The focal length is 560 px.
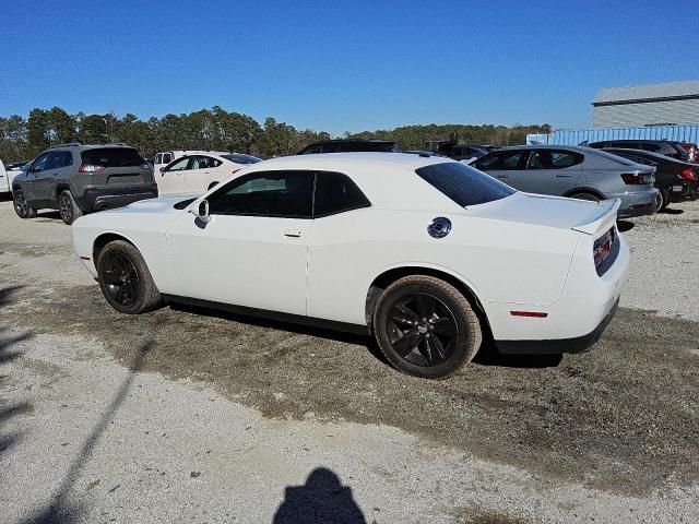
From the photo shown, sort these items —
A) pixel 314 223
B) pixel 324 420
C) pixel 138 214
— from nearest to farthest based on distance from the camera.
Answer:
pixel 324 420 < pixel 314 223 < pixel 138 214

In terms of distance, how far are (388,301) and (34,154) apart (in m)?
44.5

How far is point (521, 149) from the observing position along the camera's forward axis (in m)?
10.5

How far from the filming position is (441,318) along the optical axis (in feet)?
12.7

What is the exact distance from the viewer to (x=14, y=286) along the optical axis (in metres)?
7.03

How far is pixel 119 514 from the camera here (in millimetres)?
2639

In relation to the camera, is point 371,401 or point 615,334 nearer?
point 371,401

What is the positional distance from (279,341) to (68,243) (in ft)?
22.8

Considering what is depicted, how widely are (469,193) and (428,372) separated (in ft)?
4.51

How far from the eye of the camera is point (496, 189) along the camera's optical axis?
15.4 ft

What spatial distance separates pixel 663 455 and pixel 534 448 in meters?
0.66

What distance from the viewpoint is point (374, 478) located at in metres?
2.89

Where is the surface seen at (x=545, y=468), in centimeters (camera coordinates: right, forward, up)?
(103, 294, -108)

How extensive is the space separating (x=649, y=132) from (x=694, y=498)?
121 ft

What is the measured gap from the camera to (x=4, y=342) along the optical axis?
4984mm

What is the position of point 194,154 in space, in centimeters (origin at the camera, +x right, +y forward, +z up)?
(-437, 1588, 304)

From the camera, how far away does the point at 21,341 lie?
5.00m

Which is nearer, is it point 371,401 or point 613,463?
point 613,463

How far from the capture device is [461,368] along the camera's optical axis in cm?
389

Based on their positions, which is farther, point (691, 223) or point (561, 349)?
point (691, 223)

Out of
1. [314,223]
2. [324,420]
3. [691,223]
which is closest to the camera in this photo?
[324,420]

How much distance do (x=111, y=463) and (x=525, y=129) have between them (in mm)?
60254

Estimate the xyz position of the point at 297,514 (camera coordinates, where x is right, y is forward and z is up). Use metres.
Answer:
(-0.24, 2.62, -1.18)
